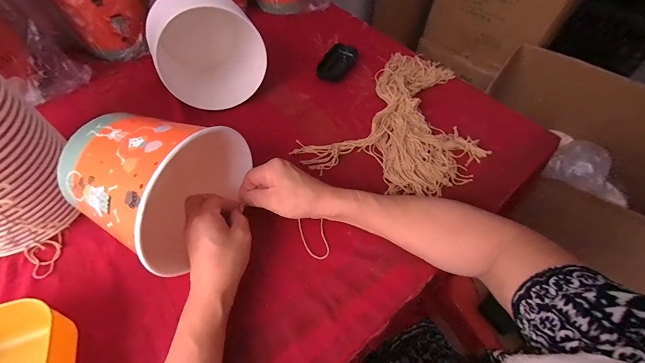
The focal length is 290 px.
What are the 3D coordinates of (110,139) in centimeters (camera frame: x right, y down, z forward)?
(-20.8, -4.1, 28.0)

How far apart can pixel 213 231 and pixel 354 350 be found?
20.1 cm

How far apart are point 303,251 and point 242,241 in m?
0.09

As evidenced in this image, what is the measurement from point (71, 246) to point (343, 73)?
0.53 metres

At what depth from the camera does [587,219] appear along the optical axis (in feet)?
2.01

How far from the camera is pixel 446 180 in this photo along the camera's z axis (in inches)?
17.05

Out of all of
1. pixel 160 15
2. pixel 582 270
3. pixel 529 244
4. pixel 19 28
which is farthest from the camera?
pixel 19 28

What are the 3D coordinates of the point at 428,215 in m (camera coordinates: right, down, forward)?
(0.124, 0.039, 0.334)

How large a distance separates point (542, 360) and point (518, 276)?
89 millimetres

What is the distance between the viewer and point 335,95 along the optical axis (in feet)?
1.84

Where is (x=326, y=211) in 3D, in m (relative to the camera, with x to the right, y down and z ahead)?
(0.004, 0.035, 0.339)

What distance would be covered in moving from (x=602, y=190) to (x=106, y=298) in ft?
2.78

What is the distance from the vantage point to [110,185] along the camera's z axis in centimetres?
26.3

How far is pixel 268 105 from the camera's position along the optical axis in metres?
0.53

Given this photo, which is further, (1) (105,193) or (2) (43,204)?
(2) (43,204)

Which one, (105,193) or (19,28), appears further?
(19,28)

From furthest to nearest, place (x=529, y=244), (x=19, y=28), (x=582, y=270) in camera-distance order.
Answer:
(x=19, y=28) > (x=529, y=244) > (x=582, y=270)

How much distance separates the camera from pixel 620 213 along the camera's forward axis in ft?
1.89

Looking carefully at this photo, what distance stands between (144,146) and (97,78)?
41.2cm

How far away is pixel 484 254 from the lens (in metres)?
0.31

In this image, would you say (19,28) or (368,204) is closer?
(368,204)

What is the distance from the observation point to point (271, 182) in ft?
1.14

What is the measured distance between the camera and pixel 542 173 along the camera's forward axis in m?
0.59
